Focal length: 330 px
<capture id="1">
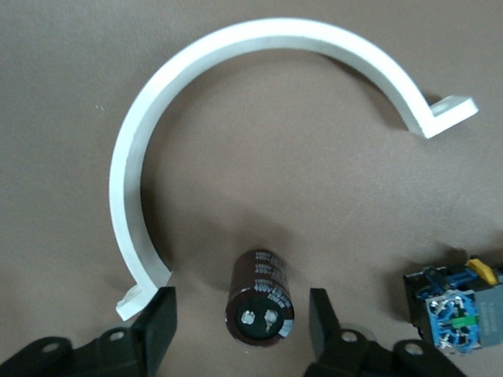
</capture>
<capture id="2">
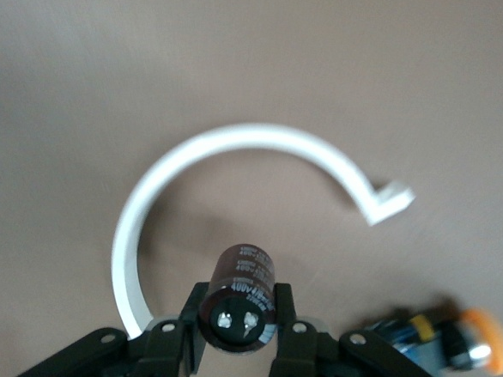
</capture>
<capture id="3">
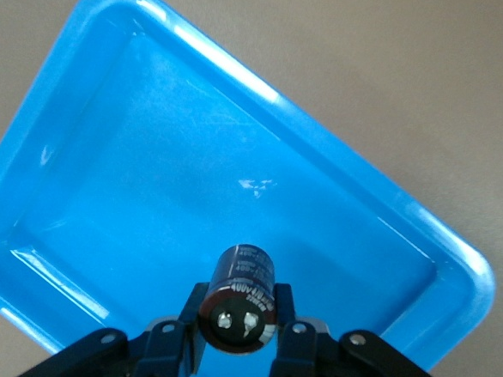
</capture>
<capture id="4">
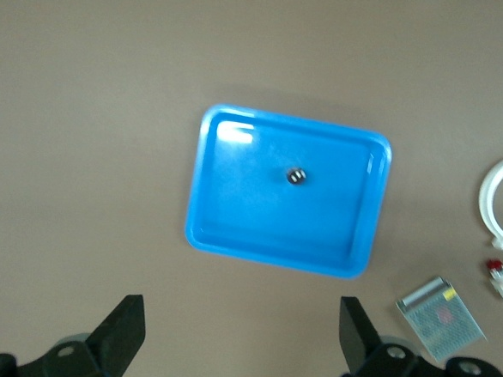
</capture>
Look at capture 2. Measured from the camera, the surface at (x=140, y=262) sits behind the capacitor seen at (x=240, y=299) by 8.7 centimetres.
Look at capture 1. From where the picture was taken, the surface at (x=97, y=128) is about 17.2 centimetres away.
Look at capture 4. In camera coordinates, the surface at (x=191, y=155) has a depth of 62.1 centimetres.
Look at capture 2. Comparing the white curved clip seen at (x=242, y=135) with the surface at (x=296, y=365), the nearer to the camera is the surface at (x=296, y=365).
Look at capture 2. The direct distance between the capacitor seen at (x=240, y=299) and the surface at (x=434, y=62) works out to 18.0 centimetres.
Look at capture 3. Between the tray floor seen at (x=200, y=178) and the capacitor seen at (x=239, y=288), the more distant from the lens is the tray floor.
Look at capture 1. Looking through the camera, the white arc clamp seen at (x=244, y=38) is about 14.0 centimetres away.
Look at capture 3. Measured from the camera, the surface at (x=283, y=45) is 23.2 centimetres away.
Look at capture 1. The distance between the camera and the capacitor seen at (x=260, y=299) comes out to 13.3 centimetres.
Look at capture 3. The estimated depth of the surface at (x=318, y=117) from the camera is 23.7 centimetres.
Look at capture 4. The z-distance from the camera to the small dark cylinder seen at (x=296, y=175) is 56.0 centimetres.
